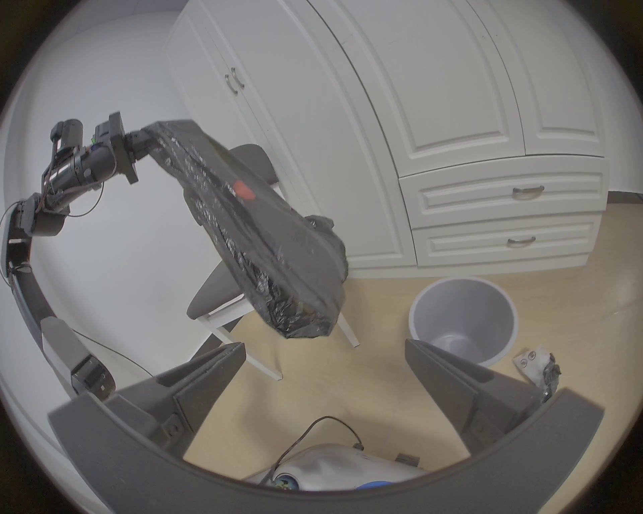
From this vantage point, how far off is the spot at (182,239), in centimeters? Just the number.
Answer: 79.0
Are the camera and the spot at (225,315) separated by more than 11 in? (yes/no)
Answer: yes
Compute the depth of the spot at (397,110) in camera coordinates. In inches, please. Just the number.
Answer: 14.2
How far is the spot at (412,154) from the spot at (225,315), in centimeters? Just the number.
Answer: 68.5
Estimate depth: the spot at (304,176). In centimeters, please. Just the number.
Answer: 62.9
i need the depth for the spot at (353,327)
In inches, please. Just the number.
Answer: 26.1
